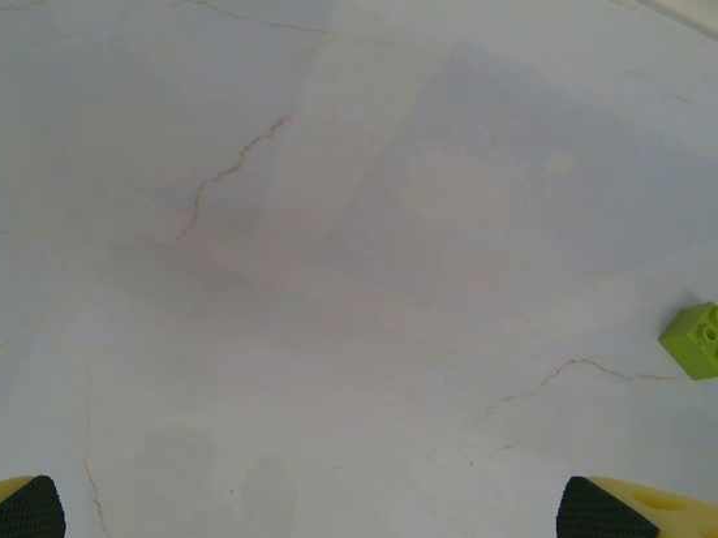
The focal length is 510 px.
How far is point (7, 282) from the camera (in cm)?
22.6
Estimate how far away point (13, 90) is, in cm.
25.0
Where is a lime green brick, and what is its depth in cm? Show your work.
Pixel: (695, 343)
Edges: (688, 308), (688, 375)
Span in the image = 375 - 308 = 67 px
Real span ≈ 4.0 cm
Depth = focal length · real span / span in the image = 510 · 4.0 / 67 = 30.4 cm
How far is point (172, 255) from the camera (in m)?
0.246
